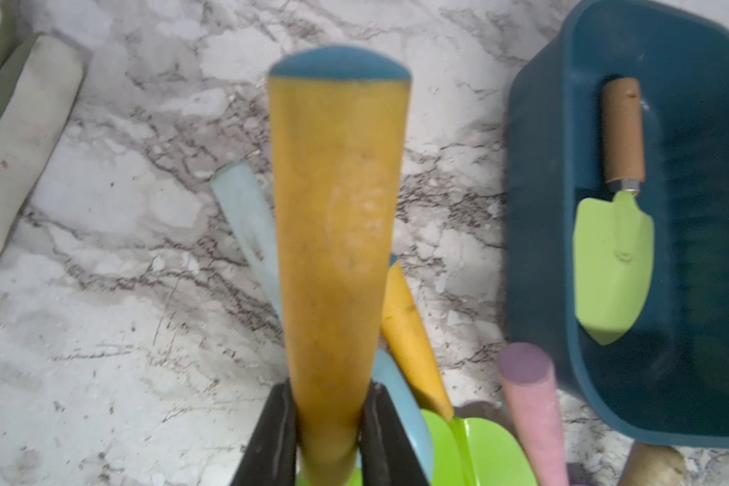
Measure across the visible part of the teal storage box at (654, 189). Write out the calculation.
Physical size ≈ 24.8 cm
Endpoints: (654, 2), (654, 444)
Size in pixels = 444 - 2 = 442 px
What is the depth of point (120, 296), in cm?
19.5
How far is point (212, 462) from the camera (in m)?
0.190
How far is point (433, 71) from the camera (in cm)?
25.5
